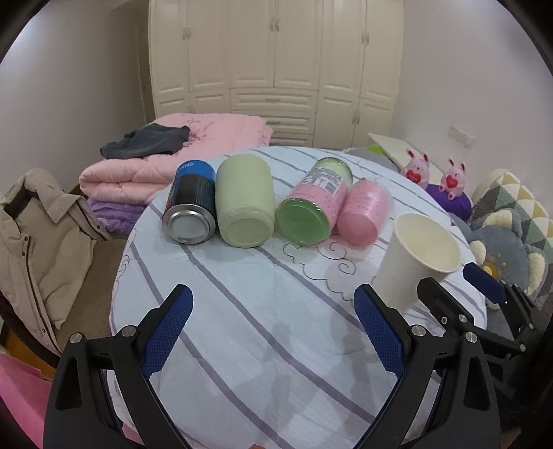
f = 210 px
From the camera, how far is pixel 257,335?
6.5 in
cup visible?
yes
